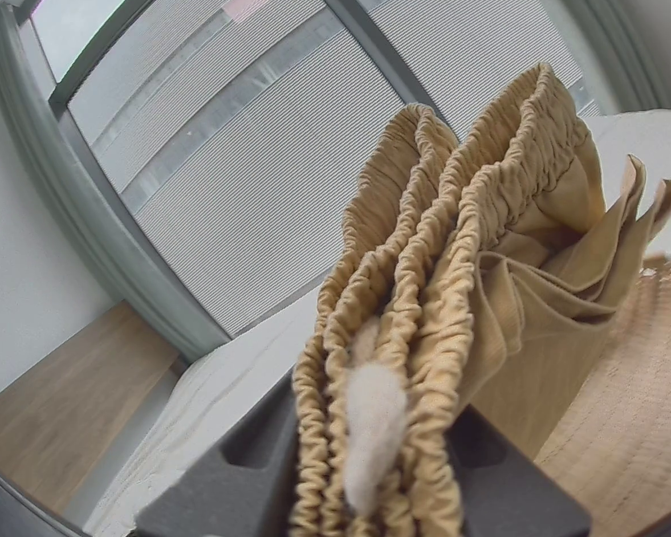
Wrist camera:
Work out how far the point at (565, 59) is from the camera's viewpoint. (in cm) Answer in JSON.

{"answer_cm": 79.8}

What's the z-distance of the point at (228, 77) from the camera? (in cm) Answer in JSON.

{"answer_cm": 105.0}

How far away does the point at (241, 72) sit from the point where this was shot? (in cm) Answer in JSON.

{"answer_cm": 104.2}

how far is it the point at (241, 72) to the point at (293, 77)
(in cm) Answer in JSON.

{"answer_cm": 23.3}

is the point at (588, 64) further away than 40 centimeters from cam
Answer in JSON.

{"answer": true}

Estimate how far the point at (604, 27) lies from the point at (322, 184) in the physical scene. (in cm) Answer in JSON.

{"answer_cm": 136.6}

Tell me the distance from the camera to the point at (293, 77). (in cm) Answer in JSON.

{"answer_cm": 103.9}

